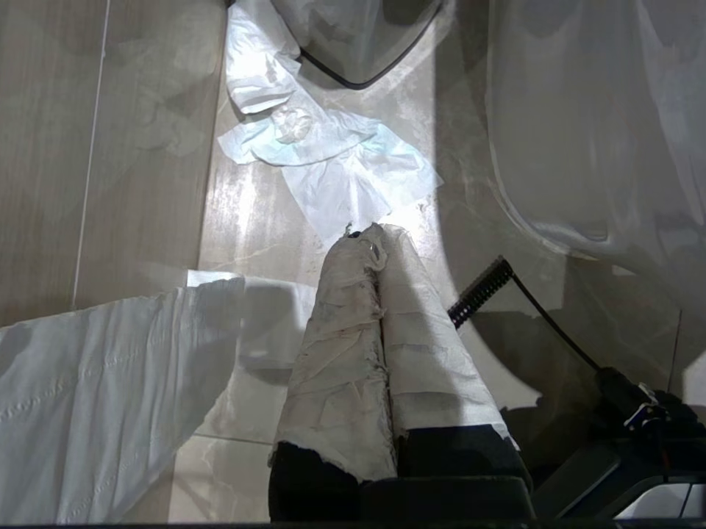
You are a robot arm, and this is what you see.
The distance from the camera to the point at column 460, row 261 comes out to 598 mm.
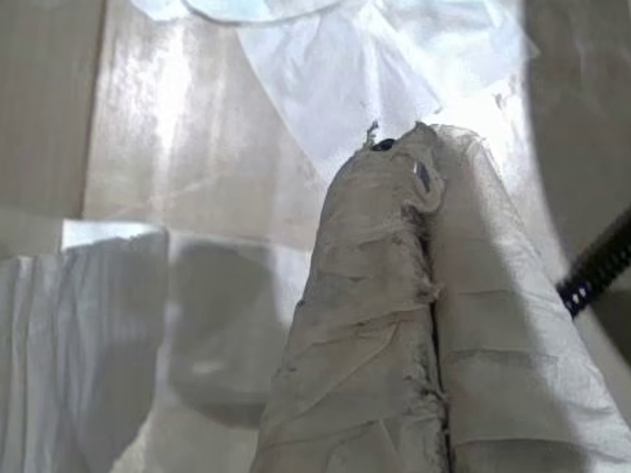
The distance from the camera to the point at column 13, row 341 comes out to 239 mm.
